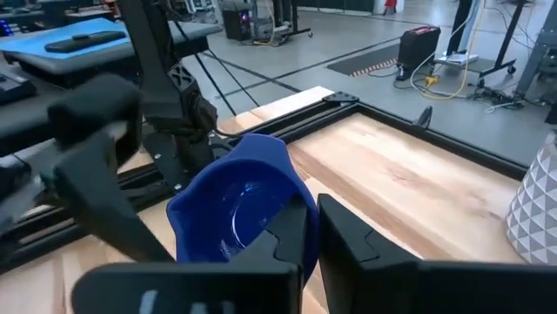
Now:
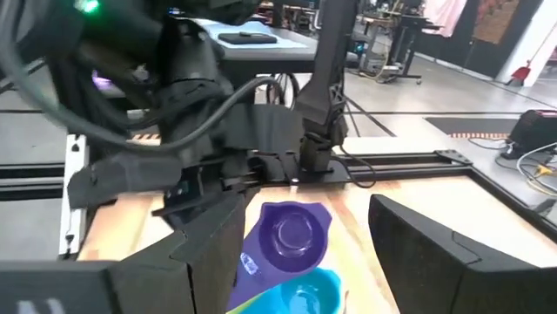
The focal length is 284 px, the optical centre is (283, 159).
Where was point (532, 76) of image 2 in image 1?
[400, 1]
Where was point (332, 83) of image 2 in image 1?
[170, 66]
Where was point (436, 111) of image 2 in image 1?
[334, 57]
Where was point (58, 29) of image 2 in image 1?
moved
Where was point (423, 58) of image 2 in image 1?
[307, 10]
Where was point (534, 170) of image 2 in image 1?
[424, 82]
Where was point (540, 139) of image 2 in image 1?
[421, 54]
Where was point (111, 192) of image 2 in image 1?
moved
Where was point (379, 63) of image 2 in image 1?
[269, 27]
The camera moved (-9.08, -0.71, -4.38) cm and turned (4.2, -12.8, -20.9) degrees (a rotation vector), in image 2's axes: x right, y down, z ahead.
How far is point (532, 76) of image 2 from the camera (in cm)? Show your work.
In image 1: (400, 1)
Lens distortion: small
Corrected for the turn = (400, 1) rotated by (-4.2, 12.8, 20.9) degrees = (530, 75)
Parallax in x = 530 - 532 = -2 px, too small to triangulate
Depth by eye ~ 541.8 cm
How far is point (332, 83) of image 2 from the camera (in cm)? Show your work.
In image 1: (170, 66)
Lens distortion: small
Corrected for the turn = (170, 66) rotated by (-4.2, 12.8, 20.9) degrees = (272, 71)
Parallax in x = 272 - 332 = -60 px
Pixels from centre = 272 - 283 = -11 px
Depth = (focal length * move right - pixels from centre * move ahead) / parallax = (284 * (-9.08) - (-11) * (-4.38)) / (-60) = (-2578.72 - 48.18) / (-60) = -2626.9 / (-60) = 43.8 cm
